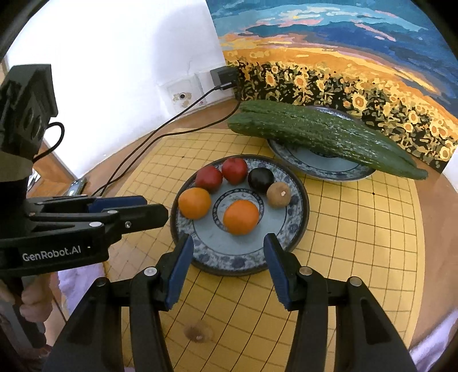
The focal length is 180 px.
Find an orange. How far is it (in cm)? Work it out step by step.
Position in the image: (240, 217)
Edge pixels: (228, 230), (254, 204)
Size in pixels = √((254 - 228)² + (230 - 204)²) = 37 px
Real size ≈ 3.4 cm
Distance from the camera = focal length · real size / size in pixels = 180 · 3.4 / 37 = 16.5 cm
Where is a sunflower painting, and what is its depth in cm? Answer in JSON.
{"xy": [328, 59], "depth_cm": 18.3}
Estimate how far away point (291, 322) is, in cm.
11.2
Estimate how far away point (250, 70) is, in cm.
29.2
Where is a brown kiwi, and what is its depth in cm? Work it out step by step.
Position in the image: (279, 193)
Edge pixels: (276, 182), (281, 207)
Size in pixels = √((281 - 276)² + (207 - 182)²) = 25 px
Real size ≈ 2.5 cm
Distance from the camera = focal length · real size / size in pixels = 180 · 2.5 / 25 = 18.0 cm
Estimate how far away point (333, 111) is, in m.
0.246
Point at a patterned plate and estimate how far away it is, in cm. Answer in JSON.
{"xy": [220, 252], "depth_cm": 16.3}
